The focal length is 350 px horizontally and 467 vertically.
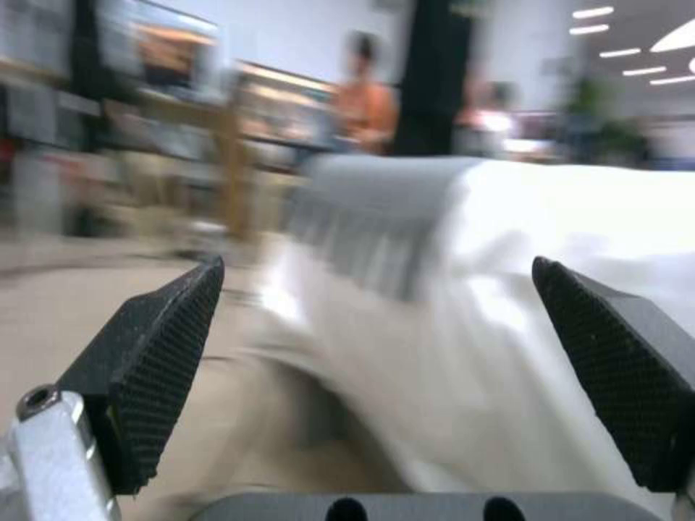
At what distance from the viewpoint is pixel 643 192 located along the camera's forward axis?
12.16 inches

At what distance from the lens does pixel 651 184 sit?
1.014ft
